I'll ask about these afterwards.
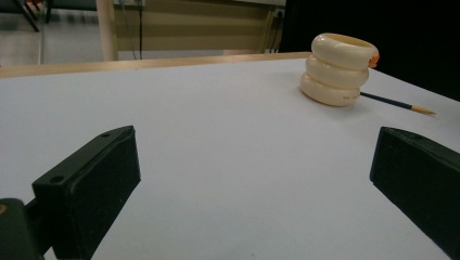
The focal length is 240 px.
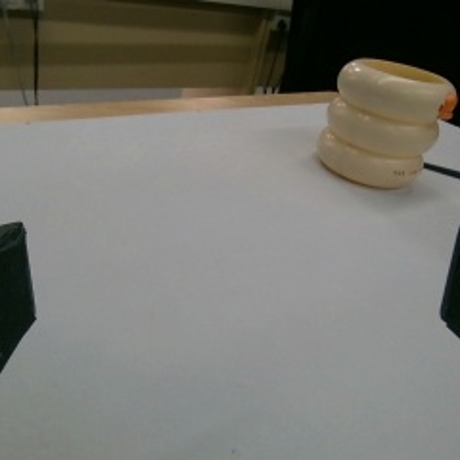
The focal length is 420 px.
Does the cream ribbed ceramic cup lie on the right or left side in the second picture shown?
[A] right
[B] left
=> A
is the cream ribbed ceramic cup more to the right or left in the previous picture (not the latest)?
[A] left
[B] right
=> B
